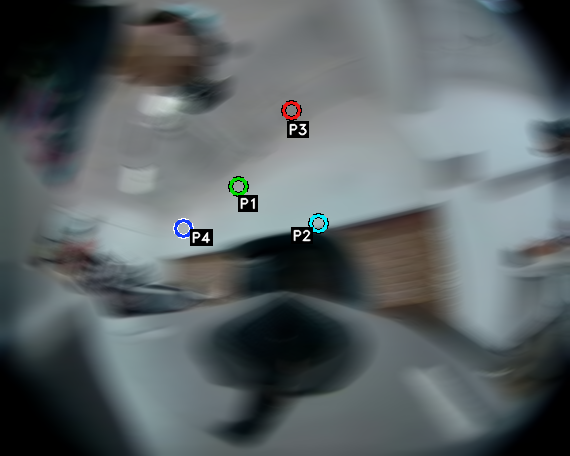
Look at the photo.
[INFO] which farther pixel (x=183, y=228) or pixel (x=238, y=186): pixel (x=183, y=228)
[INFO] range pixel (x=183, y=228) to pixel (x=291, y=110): 3.47 metres
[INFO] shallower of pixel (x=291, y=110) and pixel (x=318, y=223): pixel (x=318, y=223)
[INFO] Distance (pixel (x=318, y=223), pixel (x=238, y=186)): 1.42 metres
